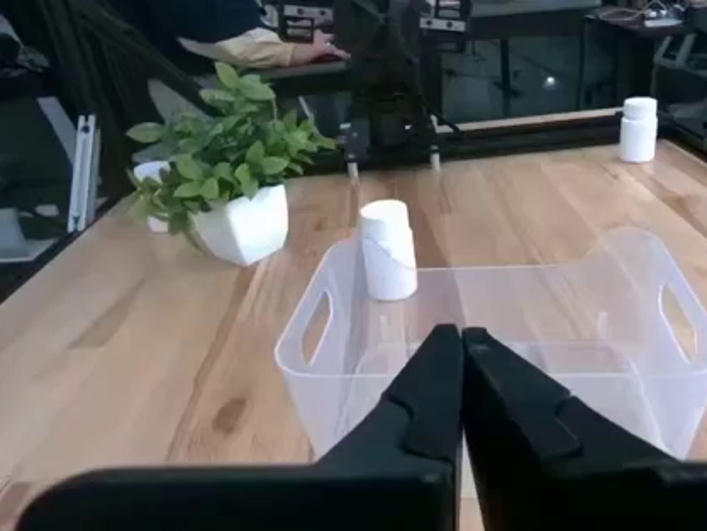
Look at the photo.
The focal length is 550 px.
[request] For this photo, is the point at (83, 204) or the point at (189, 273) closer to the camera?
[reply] The point at (189, 273).
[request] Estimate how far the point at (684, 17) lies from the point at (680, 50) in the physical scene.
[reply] 202 mm.
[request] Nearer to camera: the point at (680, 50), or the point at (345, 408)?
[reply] The point at (345, 408).
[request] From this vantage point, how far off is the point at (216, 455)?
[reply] 323 mm.
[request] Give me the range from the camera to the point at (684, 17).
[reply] 2125 mm.
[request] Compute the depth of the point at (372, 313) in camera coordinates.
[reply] 424 mm.
